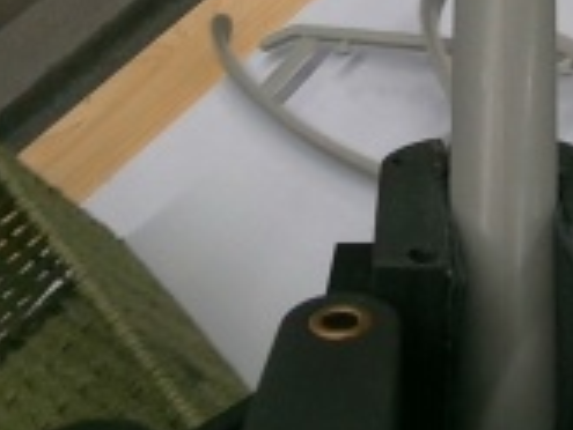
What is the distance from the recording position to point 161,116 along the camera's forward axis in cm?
51.8

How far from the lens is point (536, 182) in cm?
8.8

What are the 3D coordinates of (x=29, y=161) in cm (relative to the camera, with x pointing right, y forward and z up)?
(-16.9, 53.8, 3.7)

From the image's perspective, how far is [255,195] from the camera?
441mm

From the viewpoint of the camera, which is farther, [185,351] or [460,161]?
[185,351]

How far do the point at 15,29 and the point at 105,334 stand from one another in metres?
1.337

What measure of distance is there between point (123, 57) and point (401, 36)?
1.116m

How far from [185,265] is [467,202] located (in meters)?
0.354

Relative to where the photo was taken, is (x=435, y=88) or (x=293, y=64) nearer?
(x=435, y=88)

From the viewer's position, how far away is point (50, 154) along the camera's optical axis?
0.535m

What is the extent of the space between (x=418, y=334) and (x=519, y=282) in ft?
0.051

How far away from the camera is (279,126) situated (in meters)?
0.459

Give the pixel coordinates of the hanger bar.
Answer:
(505, 175)

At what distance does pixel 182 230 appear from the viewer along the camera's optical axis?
0.447 meters

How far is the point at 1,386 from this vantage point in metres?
0.432

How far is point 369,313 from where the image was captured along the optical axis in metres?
0.075

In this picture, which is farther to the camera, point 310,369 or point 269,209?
point 269,209

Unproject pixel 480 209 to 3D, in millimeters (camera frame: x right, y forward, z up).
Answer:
(24, 89, 1)
